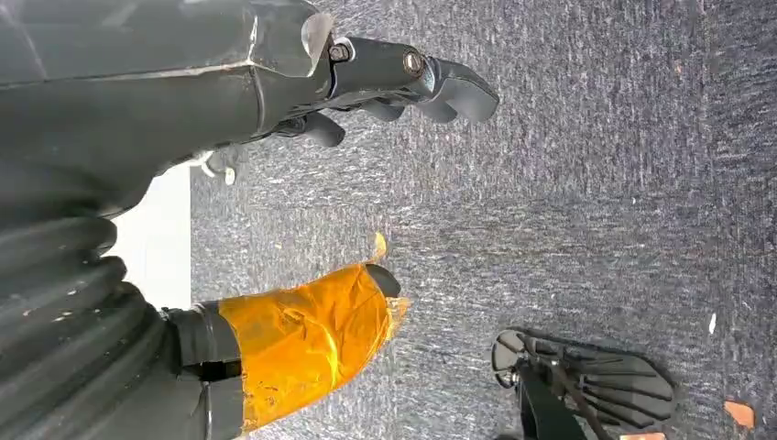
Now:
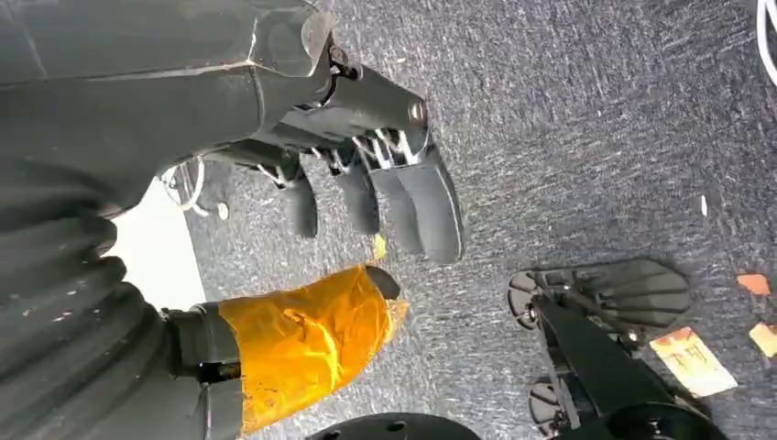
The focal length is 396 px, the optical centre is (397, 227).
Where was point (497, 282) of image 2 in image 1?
[485, 331]
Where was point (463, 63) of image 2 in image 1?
[511, 108]
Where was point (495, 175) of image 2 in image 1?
[512, 228]
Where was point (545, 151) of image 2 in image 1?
[569, 220]
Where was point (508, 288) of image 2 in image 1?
[495, 341]
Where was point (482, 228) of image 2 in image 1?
[485, 275]
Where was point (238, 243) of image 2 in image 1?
[237, 212]
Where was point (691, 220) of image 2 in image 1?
[695, 333]
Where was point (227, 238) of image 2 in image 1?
[227, 204]
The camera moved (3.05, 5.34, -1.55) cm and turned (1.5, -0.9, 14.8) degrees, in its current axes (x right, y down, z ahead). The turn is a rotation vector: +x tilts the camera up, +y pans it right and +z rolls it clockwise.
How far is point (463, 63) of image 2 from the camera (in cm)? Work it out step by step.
Match in image 1: (511, 108)
Lens distortion: small
With the camera's turn undone = (511, 108) rotated by (-1.5, 0.9, -14.8) degrees = (484, 93)
Shift in y = 93 − 63 = 30 px
Pixels from centre = 93 − 227 = -134 px
Depth = (focal length × move down − pixels from centre × move ahead) ÷ shift = (396 × 5.34 − (-134) × (-1.55)) ÷ 30 = (2114.64 − 207.7) ÷ 30 = 1906.94 ÷ 30 = 63.6 cm
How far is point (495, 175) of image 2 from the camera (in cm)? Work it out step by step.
Match in image 1: (512, 228)
Lens distortion: small
With the camera's turn undone = (512, 228) rotated by (-1.5, 0.9, -14.8) degrees = (516, 208)
Shift in y = 208 − 175 = 33 px
Pixels from centre = 208 − 227 = -19 px
Depth = (focal length × move down − pixels from centre × move ahead) ÷ shift = (396 × 5.34 − (-19) × (-1.55)) ÷ 33 = (2114.64 − 29.45) ÷ 33 = 2085.19 ÷ 33 = 63.2 cm
